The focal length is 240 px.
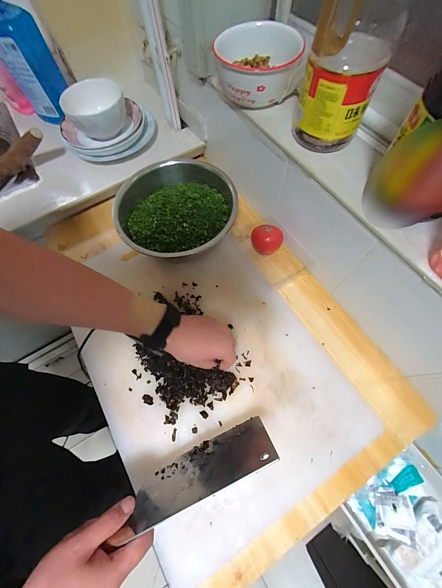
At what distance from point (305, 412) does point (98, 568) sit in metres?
0.326

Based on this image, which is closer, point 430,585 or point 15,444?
point 15,444

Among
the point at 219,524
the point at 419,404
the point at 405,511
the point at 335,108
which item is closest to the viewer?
the point at 335,108

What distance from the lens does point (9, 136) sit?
719 mm

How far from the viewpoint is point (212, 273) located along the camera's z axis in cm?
52.1

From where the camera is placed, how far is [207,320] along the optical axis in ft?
1.252

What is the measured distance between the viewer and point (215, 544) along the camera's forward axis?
351mm

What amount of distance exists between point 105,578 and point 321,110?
0.592 meters

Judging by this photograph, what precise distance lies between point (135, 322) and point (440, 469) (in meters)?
0.681

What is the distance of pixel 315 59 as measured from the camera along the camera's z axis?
0.991 feet

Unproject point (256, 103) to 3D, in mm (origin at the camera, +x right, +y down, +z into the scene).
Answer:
(62, -330, 421)

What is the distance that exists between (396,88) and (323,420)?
0.503m

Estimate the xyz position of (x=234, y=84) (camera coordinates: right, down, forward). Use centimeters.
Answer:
(2.2, -34.4, 39.7)

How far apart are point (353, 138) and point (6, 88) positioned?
0.914 m

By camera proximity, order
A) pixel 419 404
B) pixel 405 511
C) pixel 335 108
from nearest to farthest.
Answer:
pixel 335 108
pixel 419 404
pixel 405 511

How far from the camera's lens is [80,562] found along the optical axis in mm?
244

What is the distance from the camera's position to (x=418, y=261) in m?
0.307

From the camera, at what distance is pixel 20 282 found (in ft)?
0.810

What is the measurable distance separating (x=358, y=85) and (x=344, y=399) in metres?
0.459

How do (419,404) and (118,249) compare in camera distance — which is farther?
(118,249)

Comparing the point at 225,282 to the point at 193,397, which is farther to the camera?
the point at 225,282

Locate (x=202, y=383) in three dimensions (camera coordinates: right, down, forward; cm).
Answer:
(-3.2, 15.9, 43.1)

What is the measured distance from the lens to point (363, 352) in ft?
1.521
